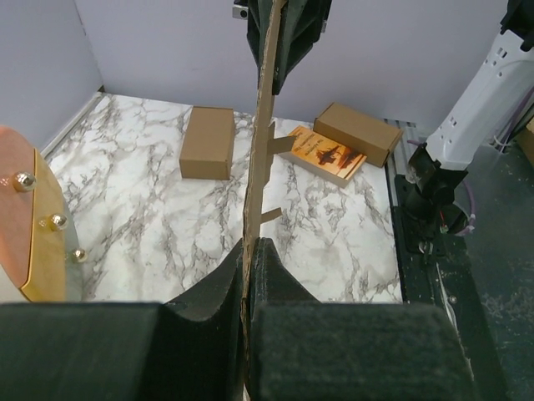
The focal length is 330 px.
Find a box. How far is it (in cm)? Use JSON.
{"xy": [365, 134], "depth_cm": 72.3}
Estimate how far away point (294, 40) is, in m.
0.26
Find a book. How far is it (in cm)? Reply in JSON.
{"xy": [323, 156], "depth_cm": 71.0}
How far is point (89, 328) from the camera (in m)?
0.03
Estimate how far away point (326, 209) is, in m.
0.64
